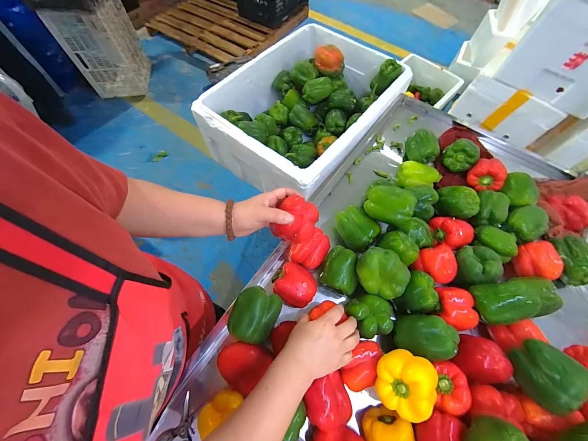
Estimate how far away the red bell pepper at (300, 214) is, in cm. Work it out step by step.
Edge pixels: (301, 196), (282, 240)
Actual size ≈ 8.5 cm
Size in pixels = sqrt((301 - 282)^2 + (240 - 196)^2) = 48 px
Focal length ≈ 250 px
Depth = focal length * actual size / size in pixels = 250 * 8.5 / 48 = 44.3 cm
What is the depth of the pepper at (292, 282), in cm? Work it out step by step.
Edge pixels: (275, 279), (311, 300)
Actual size ≈ 8.8 cm
Size in pixels = sqrt((311 - 275)^2 + (300 - 279)^2) = 42 px
Depth = focal length * actual size / size in pixels = 250 * 8.8 / 42 = 52.4 cm
